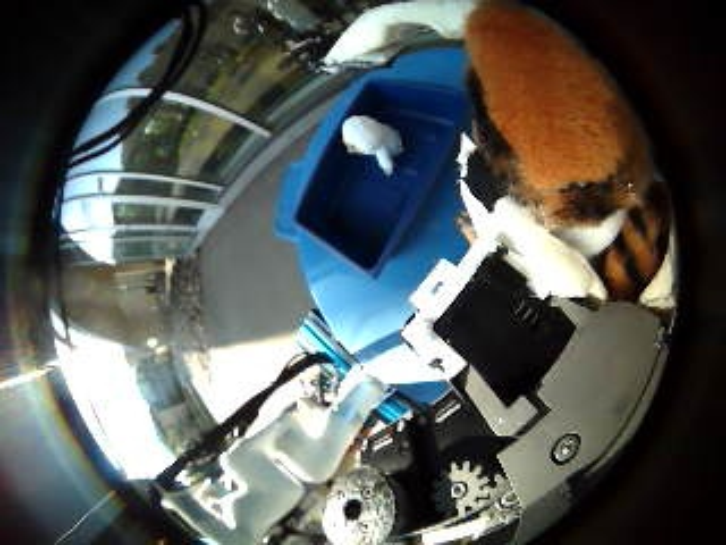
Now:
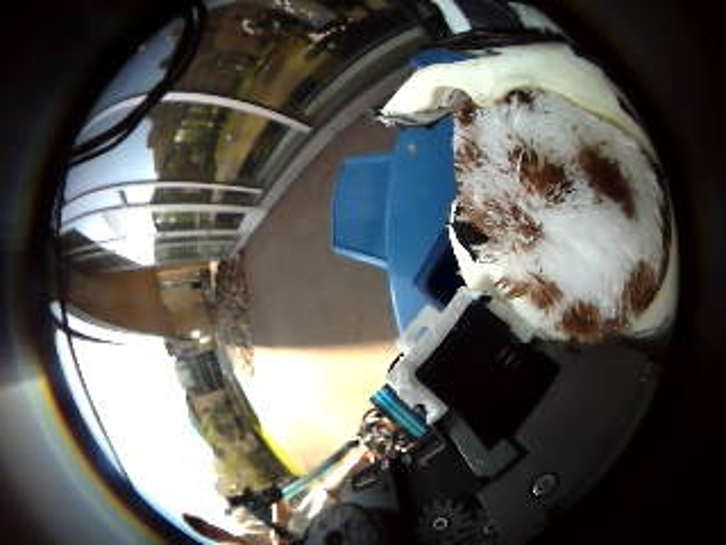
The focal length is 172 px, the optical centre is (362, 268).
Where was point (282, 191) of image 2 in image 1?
[240, 190]
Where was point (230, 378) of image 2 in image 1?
[189, 389]
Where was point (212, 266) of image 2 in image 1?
[167, 267]
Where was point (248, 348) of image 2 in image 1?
[204, 352]
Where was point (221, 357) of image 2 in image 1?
[178, 368]
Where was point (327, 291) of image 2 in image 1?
[277, 282]
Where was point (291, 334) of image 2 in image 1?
[245, 329]
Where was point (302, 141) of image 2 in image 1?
[263, 145]
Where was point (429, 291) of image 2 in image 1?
[299, 221]
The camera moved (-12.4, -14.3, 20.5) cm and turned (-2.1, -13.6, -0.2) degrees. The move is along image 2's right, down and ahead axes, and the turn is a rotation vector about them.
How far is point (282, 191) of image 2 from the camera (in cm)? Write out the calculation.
Same point in image 1: (240, 190)
Lens distortion: too large to triangulate
Depth ≈ 193.3 cm
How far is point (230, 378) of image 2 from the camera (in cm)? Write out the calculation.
Same point in image 1: (189, 389)
Lens distortion: too large to triangulate
Depth ≈ 495.8 cm
